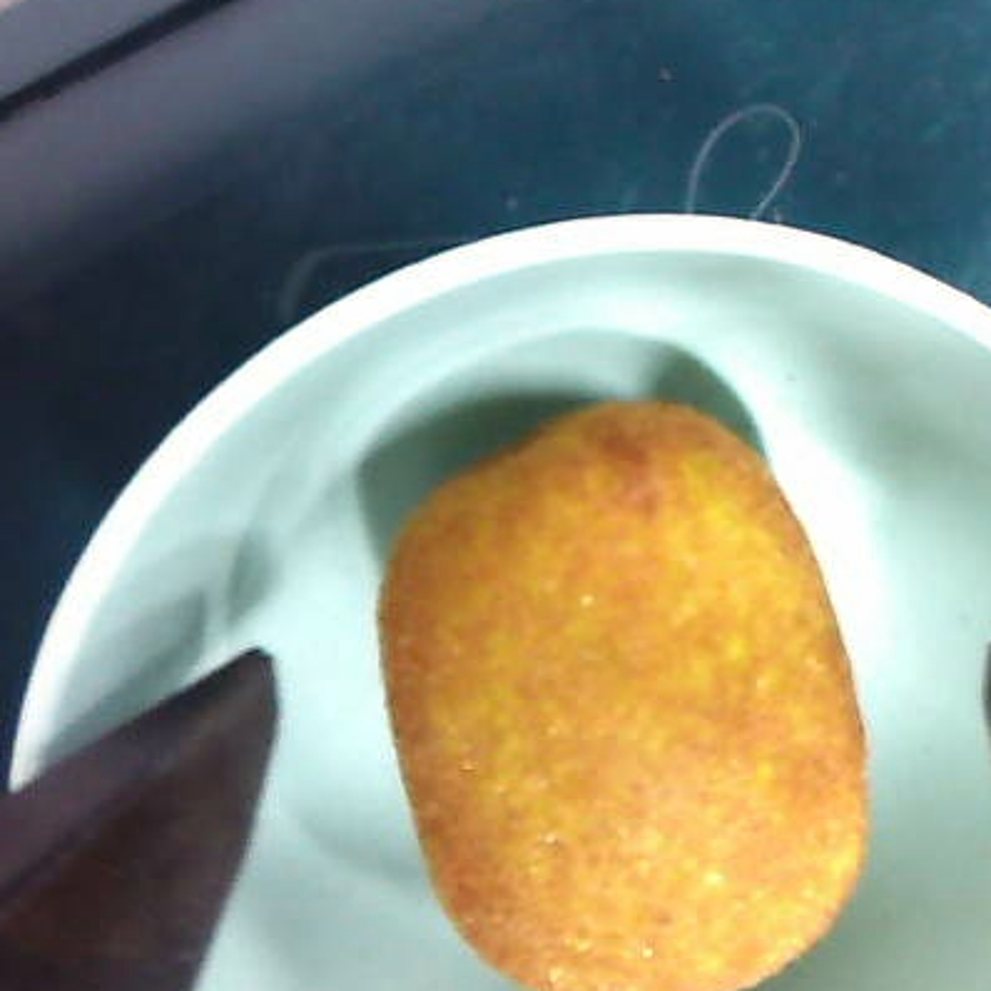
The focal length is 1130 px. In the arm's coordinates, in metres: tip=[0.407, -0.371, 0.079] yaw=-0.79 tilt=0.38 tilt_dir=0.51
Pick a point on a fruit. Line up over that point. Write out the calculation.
Fruit: pixel (623, 695)
Spot straight below the gripper: (645, 674)
Offset right in the picture ≈ -0.003 m
Offset up in the picture ≈ -0.001 m
Picture right, in the arm's axes = (cos(yaw), sin(yaw)) = (cos(-0.79), sin(-0.79)) = (0.704, -0.710)
Picture up, in the arm's axes = (-sin(yaw), cos(yaw)) = (0.710, 0.704)
Move = offset right · picture right + offset up · picture up = -0.003 · (0.704, -0.710) + (-0.001) · (0.710, 0.704) = (-0.003, 0.001) m
Goal = tip + move = (0.407, -0.371) + (-0.003, 0.001) = (0.404, -0.370) m
Length of the move = √((-0.003)² + 0.001²) = 0.003 m
Lined up before the move (within 0.02 m)? 0.003 < 0.02, so yes
